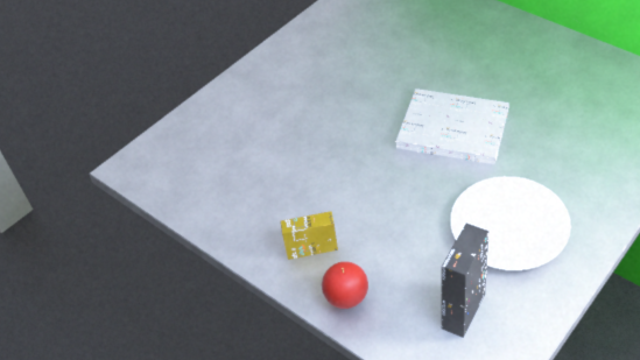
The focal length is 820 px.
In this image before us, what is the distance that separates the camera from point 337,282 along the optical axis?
131.2cm

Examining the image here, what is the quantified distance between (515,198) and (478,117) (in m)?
0.206

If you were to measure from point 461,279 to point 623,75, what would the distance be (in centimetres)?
73.5

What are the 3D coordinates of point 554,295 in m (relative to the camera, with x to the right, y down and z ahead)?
(0.385, 0.190, 1.326)

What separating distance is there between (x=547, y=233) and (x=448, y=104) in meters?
0.356

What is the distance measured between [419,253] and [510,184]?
219 mm

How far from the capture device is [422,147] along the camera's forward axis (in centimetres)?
155.7

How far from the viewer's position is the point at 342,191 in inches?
60.09

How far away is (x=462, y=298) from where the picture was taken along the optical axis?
3.985 ft

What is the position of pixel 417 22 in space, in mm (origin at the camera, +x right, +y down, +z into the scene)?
(223, -359, 1839)

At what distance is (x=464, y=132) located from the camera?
1563mm

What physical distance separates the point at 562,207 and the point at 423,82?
1.435 ft

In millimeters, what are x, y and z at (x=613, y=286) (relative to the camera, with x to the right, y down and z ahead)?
(800, 291, 2184)

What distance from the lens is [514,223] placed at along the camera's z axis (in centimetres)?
142.8

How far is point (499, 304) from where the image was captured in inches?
52.24

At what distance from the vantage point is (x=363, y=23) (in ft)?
6.090

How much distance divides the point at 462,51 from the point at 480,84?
0.113m

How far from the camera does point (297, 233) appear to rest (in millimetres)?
1386
